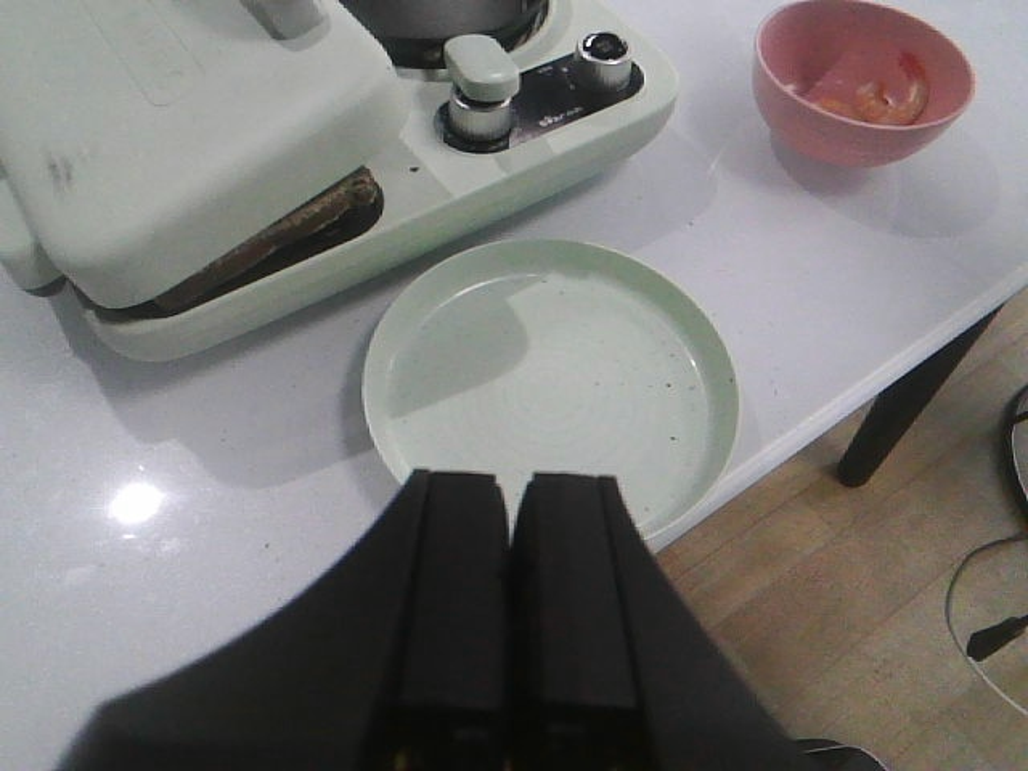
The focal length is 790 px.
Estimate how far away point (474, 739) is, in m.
0.071
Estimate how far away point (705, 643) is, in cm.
7.9
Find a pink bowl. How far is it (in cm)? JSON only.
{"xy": [861, 60], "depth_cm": 54.0}
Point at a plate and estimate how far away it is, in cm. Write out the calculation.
Location: (526, 357)
Opposite edges: (370, 348), (738, 410)
Span in the image = √((738 - 370)² + (410 - 348)²) = 373 px
Actual span ≈ 18.4 cm
Depth = focal length × actual span / span in the image = 790 × 18.4 / 373 = 39.0 cm
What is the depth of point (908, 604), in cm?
116.5
